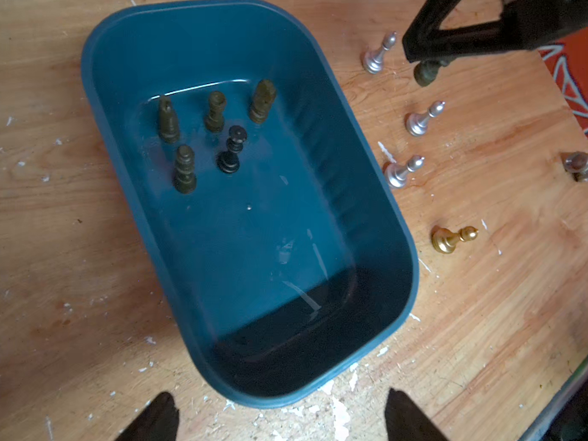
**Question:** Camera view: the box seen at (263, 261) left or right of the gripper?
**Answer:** left

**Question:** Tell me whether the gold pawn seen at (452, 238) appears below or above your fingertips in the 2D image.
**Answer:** above

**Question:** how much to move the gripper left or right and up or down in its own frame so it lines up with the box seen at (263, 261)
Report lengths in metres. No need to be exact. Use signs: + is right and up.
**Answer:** (-0.01, -0.03)

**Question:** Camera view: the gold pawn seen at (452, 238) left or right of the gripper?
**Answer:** right

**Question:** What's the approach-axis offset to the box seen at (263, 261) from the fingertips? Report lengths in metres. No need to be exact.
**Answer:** 0.14

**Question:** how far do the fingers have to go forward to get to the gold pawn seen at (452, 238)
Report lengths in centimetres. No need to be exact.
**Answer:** 19

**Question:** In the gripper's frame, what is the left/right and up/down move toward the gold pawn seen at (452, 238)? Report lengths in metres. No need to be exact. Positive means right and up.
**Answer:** (0.17, -0.04)

